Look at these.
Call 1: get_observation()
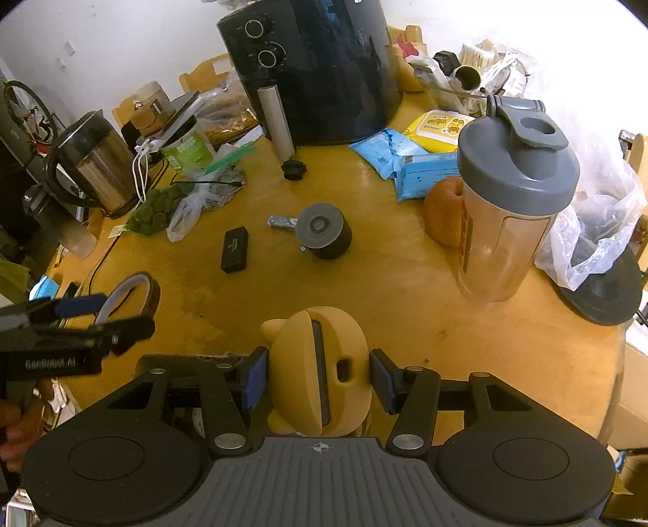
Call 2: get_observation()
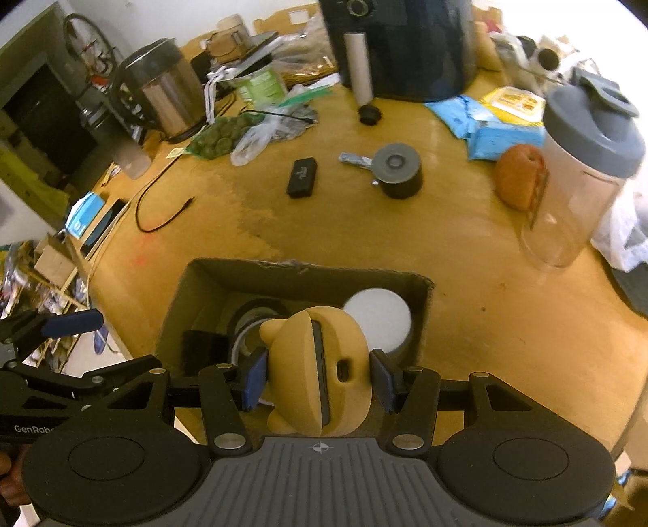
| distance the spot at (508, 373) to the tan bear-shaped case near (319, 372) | 20 cm |
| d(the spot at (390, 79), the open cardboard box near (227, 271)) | 41 cm |
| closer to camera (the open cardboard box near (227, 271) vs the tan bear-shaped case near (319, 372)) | The tan bear-shaped case |
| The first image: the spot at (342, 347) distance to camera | 12 cm |
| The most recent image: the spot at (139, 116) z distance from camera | 55 cm |
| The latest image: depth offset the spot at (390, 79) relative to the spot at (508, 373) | 20 cm |
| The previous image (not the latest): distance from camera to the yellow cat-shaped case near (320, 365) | 12 cm |
